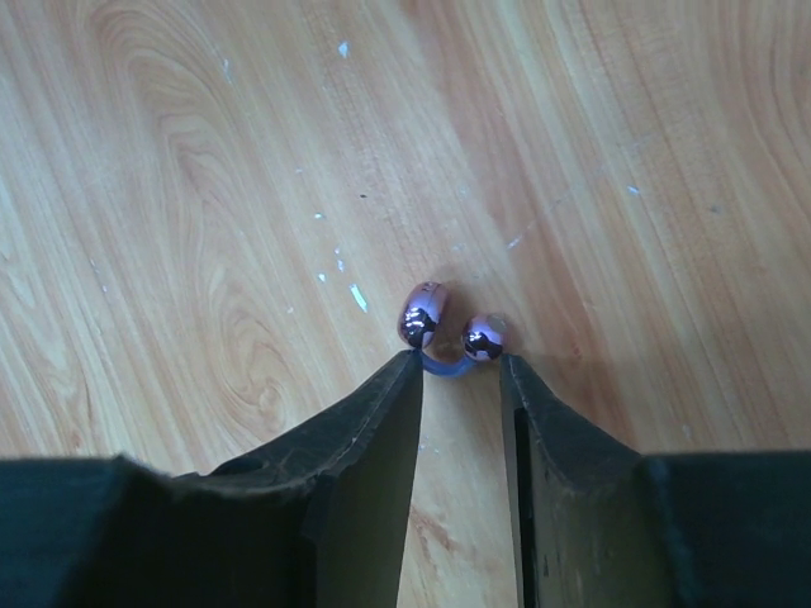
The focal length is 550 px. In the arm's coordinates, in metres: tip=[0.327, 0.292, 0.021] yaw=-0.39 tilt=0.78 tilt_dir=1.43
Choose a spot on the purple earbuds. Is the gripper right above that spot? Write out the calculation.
Purple earbuds: at (422, 318)
Where the gripper would land: (466, 362)
Offset right in the picture ≈ -0.009 m
Offset up in the picture ≈ 0.014 m
Picture right, in the arm's axes = (cos(yaw), sin(yaw)) = (cos(-0.39), sin(-0.39)) = (0.925, -0.380)
Picture up, in the arm's axes = (-sin(yaw), cos(yaw)) = (0.380, 0.925)
Move = offset right × picture right + offset up × picture up = -0.009 × (0.925, -0.380) + 0.014 × (0.380, 0.925) = (-0.003, 0.016) m
New position = tip + move = (0.327, 0.292) + (-0.003, 0.016) = (0.324, 0.308) m
Distance to move = √((-0.003)² + 0.016²) = 0.016 m
Lined up (within 0.02 m)? 0.016 < 0.02, so yes
